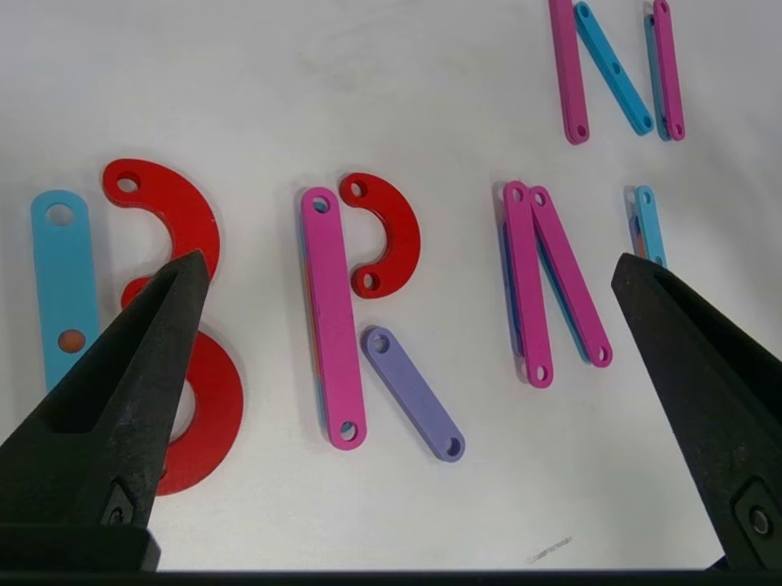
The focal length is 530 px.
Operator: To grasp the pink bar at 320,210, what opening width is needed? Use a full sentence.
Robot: The estimated width of the pink bar at 320,210 is 2.0 centimetres.
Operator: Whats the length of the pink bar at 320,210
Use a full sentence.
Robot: The longest visible dimension of the pink bar at 320,210 is 13.1 centimetres.
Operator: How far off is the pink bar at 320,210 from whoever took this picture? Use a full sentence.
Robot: The distance from the camera to the pink bar at 320,210 is 27.2 centimetres.
